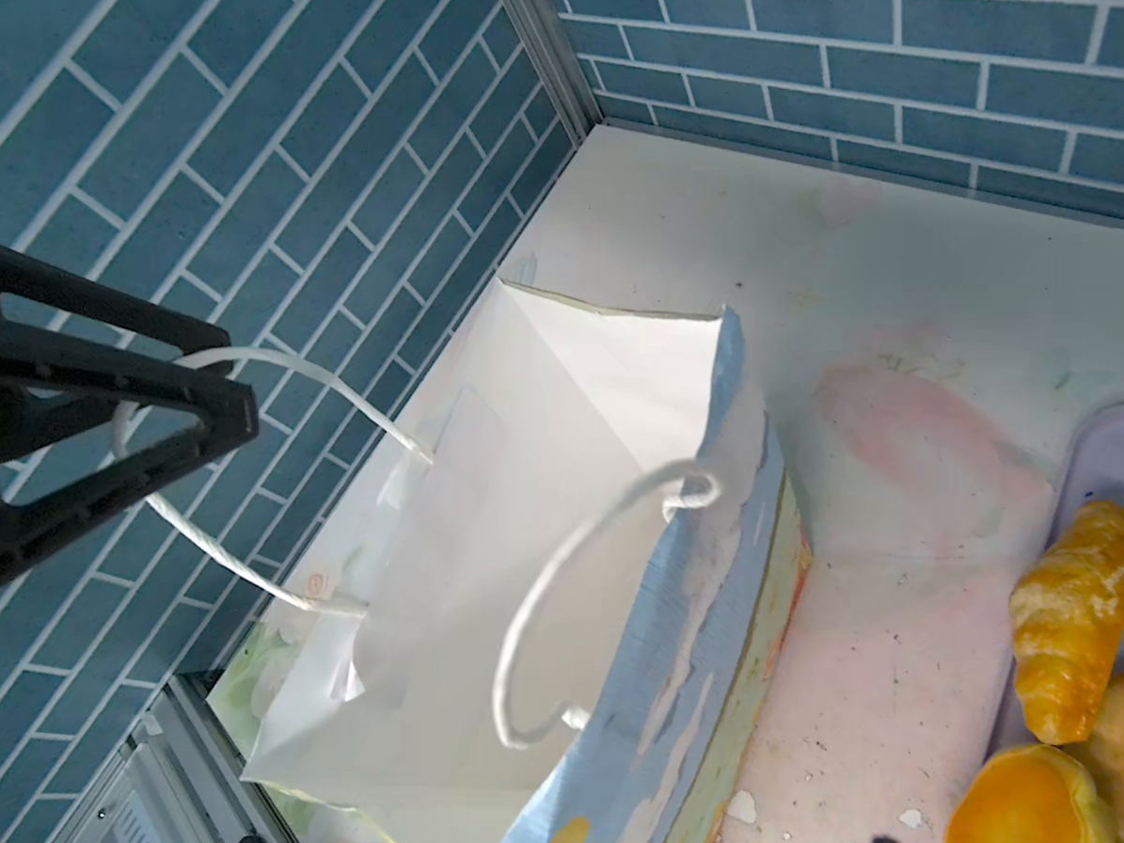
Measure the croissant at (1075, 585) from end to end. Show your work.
Physical size ≈ 13.5 cm
Endpoints: (1032, 731), (1101, 501)
Size in pixels = √((1101 - 1032)² + (731 - 501)²) = 240 px
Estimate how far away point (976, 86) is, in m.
0.445
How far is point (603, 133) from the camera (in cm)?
69.9
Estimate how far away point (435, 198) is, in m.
0.667
